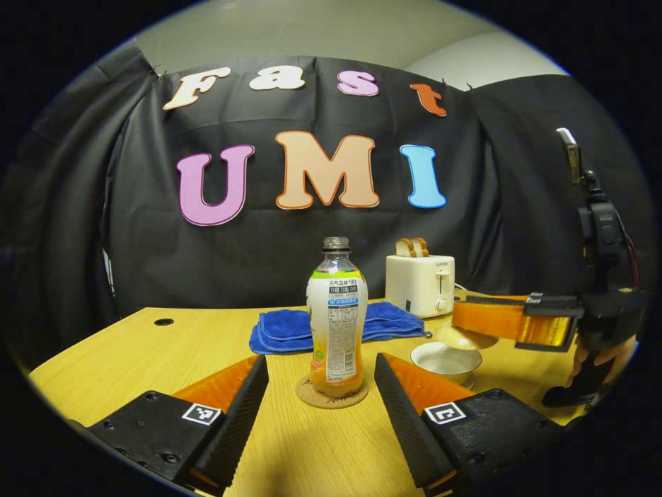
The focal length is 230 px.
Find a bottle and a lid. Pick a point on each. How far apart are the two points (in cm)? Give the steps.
Bottle: pixel (337, 322), depth ~ 19.0 cm
Lid: pixel (468, 338), depth ~ 17.9 cm
Gap in the image plane ~ 13.5 cm
Depth gap = 19.0 - 17.9 = 1.1 cm
Total distance = sqrt(gap in the image plane**2 + depth gap**2) = sqrt(13.5**2 + 1.1**2) = 13.5 cm
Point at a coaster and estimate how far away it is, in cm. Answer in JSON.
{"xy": [331, 403], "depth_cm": 19.5}
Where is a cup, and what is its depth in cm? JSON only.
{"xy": [446, 360], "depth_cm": 20.7}
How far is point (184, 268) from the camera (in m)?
0.603
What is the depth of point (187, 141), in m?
0.583
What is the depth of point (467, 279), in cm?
82.6
